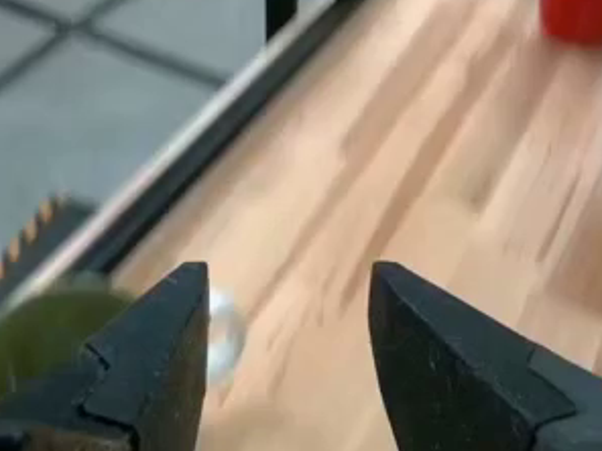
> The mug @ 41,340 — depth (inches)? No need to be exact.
Maybe 12 inches.
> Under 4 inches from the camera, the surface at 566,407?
yes
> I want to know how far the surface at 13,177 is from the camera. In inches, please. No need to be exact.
It's roughly 66 inches from the lens.
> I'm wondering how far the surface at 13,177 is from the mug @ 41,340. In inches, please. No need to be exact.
About 60 inches apart.
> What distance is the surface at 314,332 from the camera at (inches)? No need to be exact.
The depth is 16 inches.
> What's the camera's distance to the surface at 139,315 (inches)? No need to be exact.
I'd estimate 3 inches.
